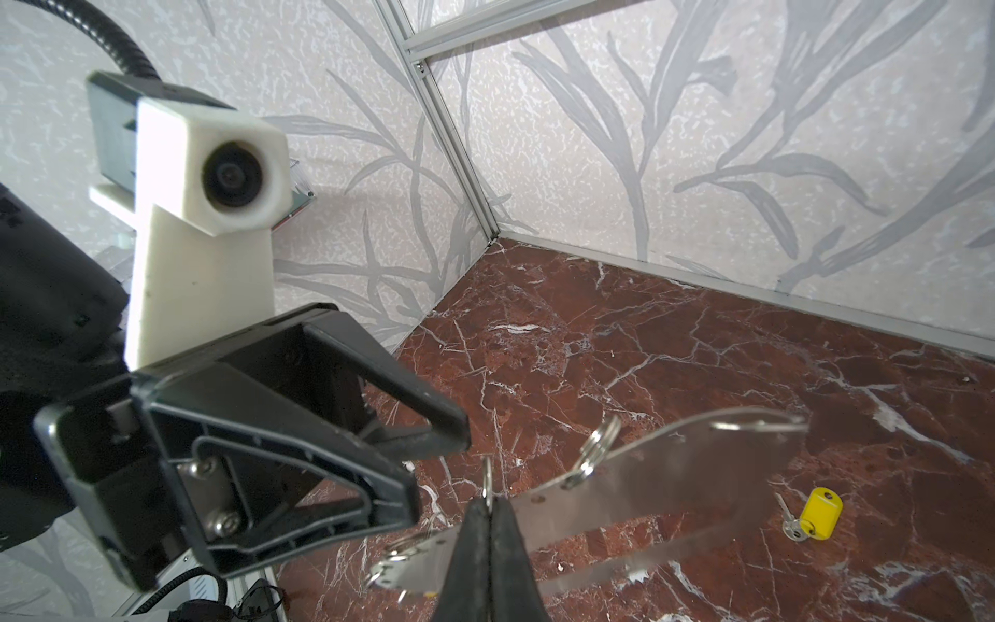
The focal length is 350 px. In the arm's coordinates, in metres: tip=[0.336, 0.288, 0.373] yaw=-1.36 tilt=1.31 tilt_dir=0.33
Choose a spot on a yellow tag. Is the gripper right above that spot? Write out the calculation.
Yellow tag: at (824, 508)
Spot straight below the gripper: below the picture
Gap right in the picture ≈ 0.200 m
Gap up in the picture ≈ 0.086 m
Picture right, in the arm's axes = (cos(yaw), sin(yaw)) = (cos(-1.36), sin(-1.36)) = (0.209, -0.978)
Picture up, in the arm's axes = (-sin(yaw), cos(yaw)) = (0.978, 0.209)
Move = gap right * picture right + gap up * picture up = 0.200 * (0.209, -0.978) + 0.086 * (0.978, 0.209) = (0.126, -0.178) m
Goal = tip + move = (0.336, 0.288) + (0.126, -0.178) = (0.462, 0.110) m
Distance to move = sqrt(0.126^2 + (-0.178)^2) = 0.218 m
Lined up (within 0.02 m)? 0.218 >= 0.02, so no
